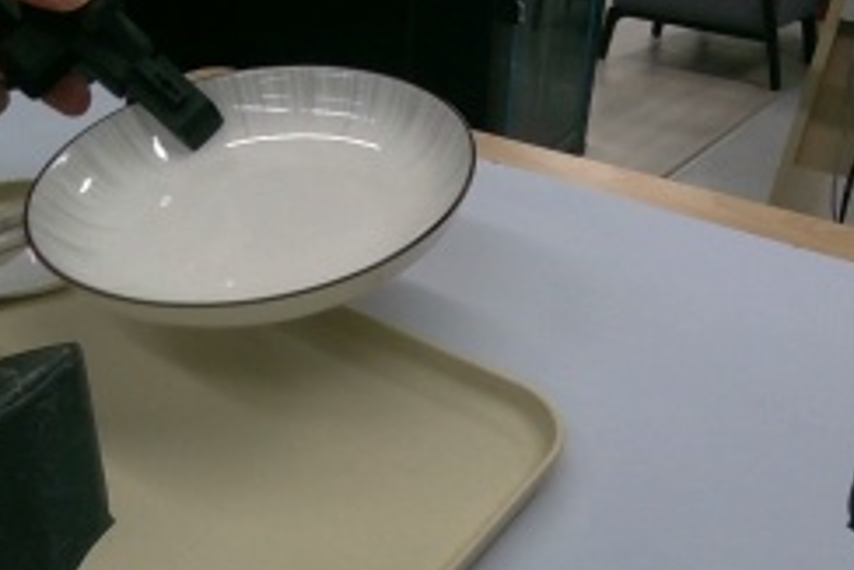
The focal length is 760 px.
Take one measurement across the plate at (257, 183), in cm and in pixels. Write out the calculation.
True size ~ 18.2 cm
Opposite edges: (33, 195), (467, 195)
Apparent size = 467 - 33 = 434 px
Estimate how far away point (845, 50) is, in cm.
130.0
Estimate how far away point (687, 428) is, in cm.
30.2
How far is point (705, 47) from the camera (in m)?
3.431
